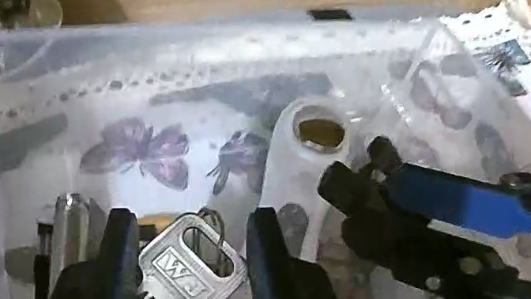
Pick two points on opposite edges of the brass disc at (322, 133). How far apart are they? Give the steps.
Physical span ~ 2.5 cm
Opposite edges: (295, 130), (345, 137)
Span in the image = sqrt((345 - 295)**2 + (137 - 130)**2) = 50 px
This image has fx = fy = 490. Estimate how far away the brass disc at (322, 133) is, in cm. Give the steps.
Distance from the camera = focal length * physical span / span in the image = 490 * 2.5 / 50 = 24.5 cm
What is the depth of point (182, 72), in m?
0.29
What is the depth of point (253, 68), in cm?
30.9
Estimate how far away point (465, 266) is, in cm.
11.5
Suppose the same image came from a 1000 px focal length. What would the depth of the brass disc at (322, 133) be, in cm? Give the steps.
Distance from the camera = focal length * physical span / span in the image = 1000 * 2.5 / 50 = 50.0 cm
